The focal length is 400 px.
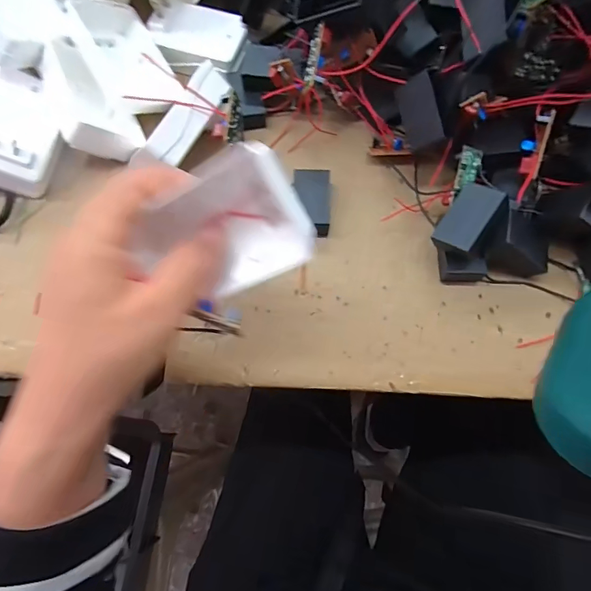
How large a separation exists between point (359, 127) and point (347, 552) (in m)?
0.39

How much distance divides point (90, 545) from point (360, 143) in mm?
332

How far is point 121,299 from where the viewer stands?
0.550ft

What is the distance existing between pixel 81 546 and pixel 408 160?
329 millimetres

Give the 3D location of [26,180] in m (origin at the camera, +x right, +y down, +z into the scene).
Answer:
(-0.199, -0.085, 0.297)

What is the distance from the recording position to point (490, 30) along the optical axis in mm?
255

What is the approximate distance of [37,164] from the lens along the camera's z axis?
0.990 feet

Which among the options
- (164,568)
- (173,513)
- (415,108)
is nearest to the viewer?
(415,108)

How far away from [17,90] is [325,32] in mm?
236

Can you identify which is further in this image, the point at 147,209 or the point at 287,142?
the point at 287,142

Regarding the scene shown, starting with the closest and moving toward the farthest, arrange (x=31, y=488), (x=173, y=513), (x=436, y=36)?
(x=31, y=488), (x=436, y=36), (x=173, y=513)

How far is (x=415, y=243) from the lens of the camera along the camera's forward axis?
31.3 centimetres

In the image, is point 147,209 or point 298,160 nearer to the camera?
point 147,209

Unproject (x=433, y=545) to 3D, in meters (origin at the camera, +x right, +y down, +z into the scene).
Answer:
(0.135, 0.244, 0.393)

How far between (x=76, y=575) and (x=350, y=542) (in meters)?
0.28

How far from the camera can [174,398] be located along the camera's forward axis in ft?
3.34

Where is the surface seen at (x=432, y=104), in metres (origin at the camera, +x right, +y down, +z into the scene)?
(0.093, -0.130, 0.273)

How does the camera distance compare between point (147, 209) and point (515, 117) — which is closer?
point (147, 209)

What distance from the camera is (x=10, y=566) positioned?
0.18m

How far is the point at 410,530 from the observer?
409 millimetres

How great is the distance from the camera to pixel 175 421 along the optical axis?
101.2cm

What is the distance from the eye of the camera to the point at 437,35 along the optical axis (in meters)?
0.31

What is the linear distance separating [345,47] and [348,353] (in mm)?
221
